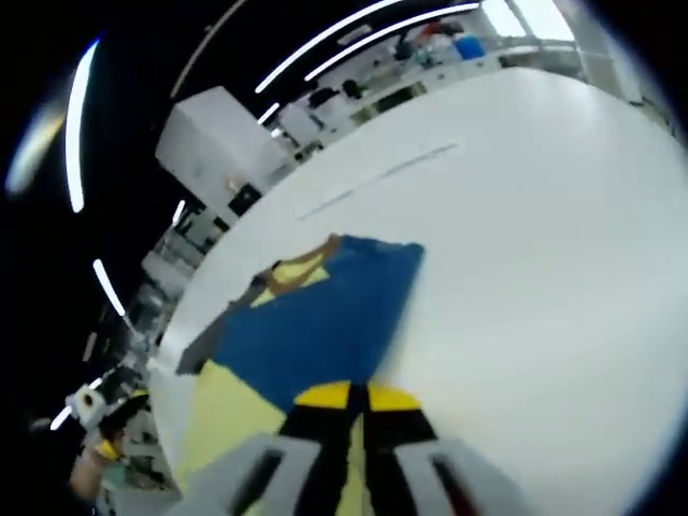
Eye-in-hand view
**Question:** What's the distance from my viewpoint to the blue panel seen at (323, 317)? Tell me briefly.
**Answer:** About 19.2cm from the camera.

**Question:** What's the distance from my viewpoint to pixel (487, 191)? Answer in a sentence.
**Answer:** It's 16.7cm away.

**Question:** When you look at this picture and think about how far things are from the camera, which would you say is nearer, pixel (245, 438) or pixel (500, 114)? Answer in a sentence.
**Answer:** The nearer one is pixel (245, 438).

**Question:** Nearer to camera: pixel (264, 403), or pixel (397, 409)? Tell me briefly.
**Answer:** Should be pixel (397, 409).

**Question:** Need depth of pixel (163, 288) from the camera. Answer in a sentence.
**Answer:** That's 398.0cm.

